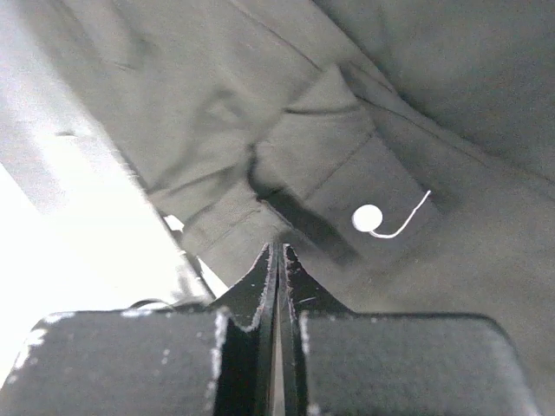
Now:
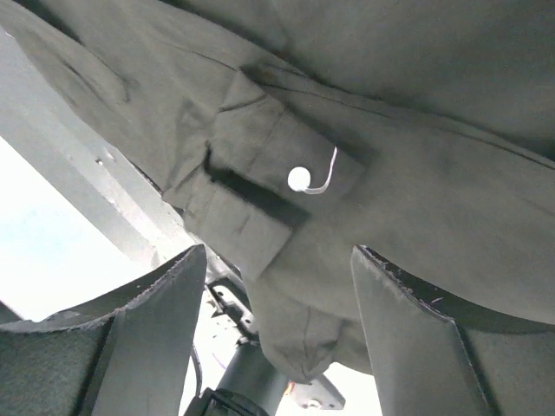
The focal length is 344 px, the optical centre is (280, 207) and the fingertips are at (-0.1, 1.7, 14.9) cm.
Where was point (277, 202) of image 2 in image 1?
[328, 238]
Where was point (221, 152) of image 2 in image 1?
[275, 165]
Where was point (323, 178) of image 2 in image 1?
[397, 224]
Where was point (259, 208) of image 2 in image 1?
[305, 242]
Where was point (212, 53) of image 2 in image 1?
[292, 36]
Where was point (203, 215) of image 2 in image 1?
[219, 235]
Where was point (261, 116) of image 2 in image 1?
[345, 132]
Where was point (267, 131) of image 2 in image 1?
[348, 152]
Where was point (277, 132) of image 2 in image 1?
[359, 156]
